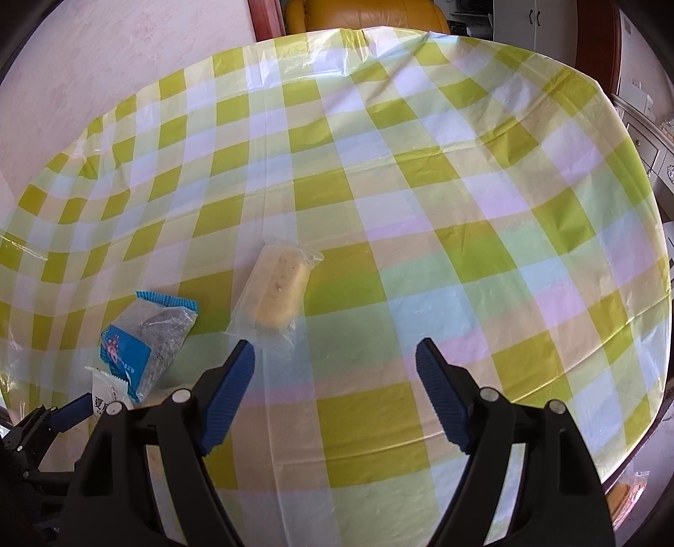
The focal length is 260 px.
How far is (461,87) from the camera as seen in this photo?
26.0 cm

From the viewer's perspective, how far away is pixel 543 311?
148 mm

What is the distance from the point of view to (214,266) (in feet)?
0.692

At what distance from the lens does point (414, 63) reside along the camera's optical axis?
284mm

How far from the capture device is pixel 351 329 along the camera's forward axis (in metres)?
0.164

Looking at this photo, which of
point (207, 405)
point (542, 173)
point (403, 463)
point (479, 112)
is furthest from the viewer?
point (479, 112)

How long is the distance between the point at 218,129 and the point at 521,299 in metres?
0.439

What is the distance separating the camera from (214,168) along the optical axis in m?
0.303

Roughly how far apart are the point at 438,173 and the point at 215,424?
0.271m

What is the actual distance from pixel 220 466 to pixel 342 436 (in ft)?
0.265

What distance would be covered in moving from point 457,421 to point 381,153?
10.65 inches

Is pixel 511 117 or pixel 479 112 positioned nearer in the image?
pixel 511 117

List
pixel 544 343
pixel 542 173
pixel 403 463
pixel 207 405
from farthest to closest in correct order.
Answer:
pixel 542 173 > pixel 544 343 > pixel 403 463 > pixel 207 405

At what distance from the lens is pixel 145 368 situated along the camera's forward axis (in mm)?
125

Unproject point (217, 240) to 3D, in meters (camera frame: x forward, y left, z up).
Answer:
(0.230, 0.114, 0.035)

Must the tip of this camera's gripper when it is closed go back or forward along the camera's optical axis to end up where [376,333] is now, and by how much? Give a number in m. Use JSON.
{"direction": "forward", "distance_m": 0.032}

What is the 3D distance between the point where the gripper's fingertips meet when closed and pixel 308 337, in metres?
0.040

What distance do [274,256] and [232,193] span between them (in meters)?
0.144

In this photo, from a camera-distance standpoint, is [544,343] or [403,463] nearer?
[403,463]

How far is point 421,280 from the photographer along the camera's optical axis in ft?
0.586

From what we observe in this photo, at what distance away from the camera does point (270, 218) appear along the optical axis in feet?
0.777

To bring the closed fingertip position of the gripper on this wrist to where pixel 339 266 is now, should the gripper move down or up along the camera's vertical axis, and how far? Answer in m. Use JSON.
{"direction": "up", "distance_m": 0.044}

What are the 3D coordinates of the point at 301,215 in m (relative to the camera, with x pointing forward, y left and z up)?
(0.234, 0.032, 0.057)

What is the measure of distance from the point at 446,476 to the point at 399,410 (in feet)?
0.168

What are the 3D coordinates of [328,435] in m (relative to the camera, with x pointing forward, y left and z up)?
(0.127, 0.004, -0.090)

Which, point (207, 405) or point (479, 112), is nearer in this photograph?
point (207, 405)

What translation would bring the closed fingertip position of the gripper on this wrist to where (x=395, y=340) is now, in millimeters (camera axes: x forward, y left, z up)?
(27, -36, -3)
